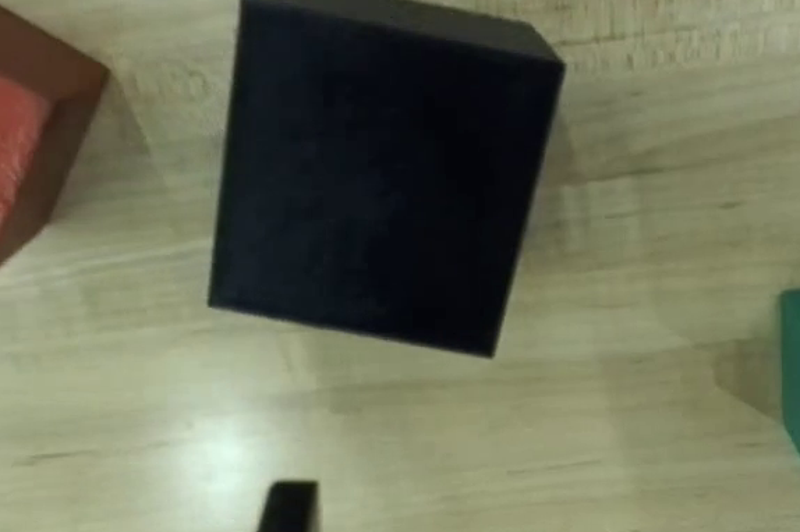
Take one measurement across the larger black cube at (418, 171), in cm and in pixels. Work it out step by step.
Physical span ≈ 6.5 cm
Endpoints: (227, 136), (532, 193)
Span in the image = √((532 - 227)² + (193 - 136)²) = 310 px
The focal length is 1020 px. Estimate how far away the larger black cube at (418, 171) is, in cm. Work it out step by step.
Depth = focal length · physical span / span in the image = 1020 · 6.5 / 310 = 21.4 cm
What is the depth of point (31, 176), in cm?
24.7
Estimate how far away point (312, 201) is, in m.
0.217
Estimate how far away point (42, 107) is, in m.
0.231
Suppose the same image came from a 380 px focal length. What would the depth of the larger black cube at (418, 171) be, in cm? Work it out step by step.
Depth = focal length · physical span / span in the image = 380 · 6.5 / 310 = 8.0 cm
